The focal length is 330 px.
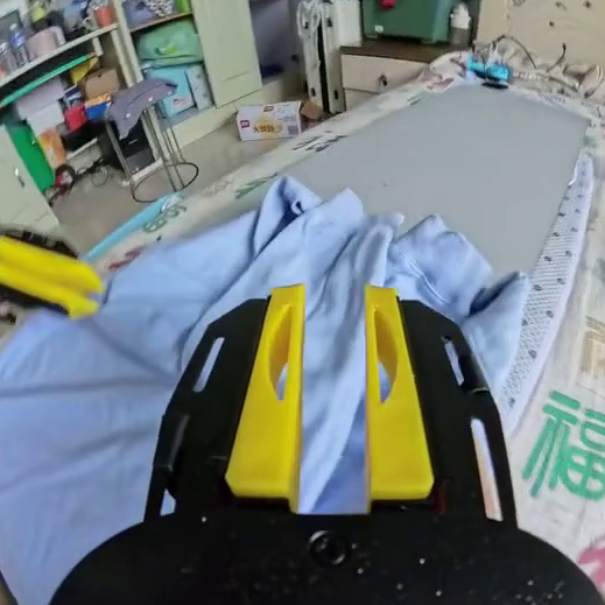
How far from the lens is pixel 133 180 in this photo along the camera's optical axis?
8.912ft

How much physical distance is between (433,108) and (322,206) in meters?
0.865

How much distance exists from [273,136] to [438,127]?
2111mm

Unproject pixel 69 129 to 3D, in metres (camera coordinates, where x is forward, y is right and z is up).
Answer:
(2.587, -2.403, 1.701)

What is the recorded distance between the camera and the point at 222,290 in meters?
0.615

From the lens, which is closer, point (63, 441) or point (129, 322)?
point (63, 441)

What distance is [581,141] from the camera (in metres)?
0.909

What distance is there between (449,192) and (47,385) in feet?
3.249

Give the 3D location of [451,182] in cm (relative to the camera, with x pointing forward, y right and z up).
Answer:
(77.0, 39.0, 31.8)

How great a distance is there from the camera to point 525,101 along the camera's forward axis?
1.198 metres

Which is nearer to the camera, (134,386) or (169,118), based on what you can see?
(134,386)

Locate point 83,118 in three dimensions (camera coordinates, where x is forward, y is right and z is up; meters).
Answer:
(2.587, -2.247, 1.807)

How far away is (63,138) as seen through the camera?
2.599 m

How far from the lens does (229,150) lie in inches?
108.43

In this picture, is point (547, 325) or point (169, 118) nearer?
point (547, 325)

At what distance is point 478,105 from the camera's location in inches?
45.52

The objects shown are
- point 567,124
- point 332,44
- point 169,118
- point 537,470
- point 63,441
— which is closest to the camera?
point 537,470

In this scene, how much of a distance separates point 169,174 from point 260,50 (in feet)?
6.899

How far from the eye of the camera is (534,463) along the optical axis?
335 mm

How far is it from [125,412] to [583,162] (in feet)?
4.766

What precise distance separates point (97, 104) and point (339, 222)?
2.997 metres

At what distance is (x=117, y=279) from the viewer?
0.676 m

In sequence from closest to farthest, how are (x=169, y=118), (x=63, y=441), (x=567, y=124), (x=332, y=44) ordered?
1. (x=63, y=441)
2. (x=567, y=124)
3. (x=332, y=44)
4. (x=169, y=118)
